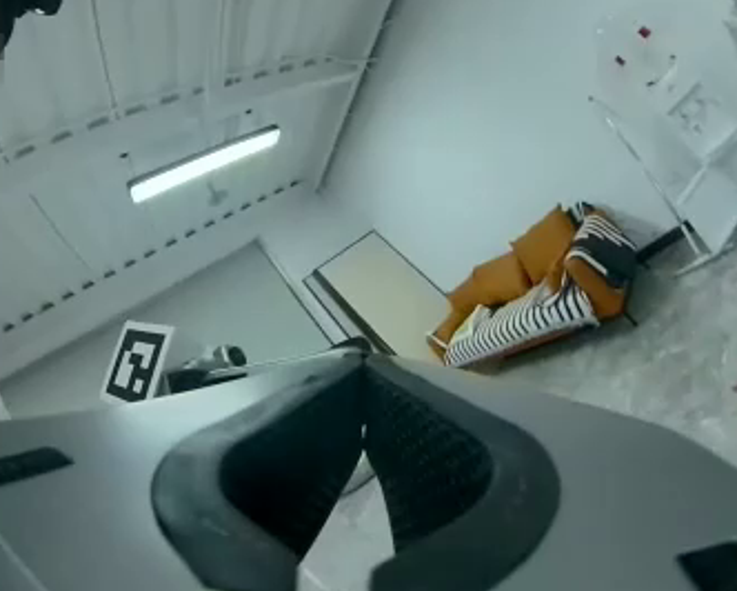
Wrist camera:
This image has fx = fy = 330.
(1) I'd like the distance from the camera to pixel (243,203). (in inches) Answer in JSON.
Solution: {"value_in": 144.9}
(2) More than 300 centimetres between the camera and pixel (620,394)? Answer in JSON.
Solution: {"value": false}
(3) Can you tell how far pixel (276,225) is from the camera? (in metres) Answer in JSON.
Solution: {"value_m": 3.971}
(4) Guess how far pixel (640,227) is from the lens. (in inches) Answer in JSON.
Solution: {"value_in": 75.7}
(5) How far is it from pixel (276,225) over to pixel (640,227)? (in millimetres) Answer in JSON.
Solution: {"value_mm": 3661}
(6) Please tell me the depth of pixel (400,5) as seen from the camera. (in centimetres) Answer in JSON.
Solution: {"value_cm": 199.9}
